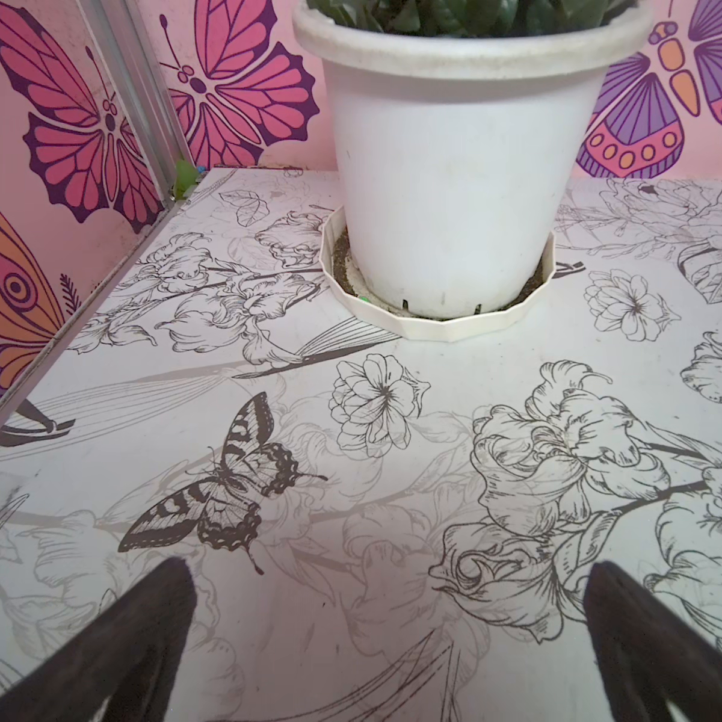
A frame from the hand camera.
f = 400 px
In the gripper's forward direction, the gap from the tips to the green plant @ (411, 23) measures 147 mm.
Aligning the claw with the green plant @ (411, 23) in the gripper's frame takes 9 mm to the right and 127 mm up.
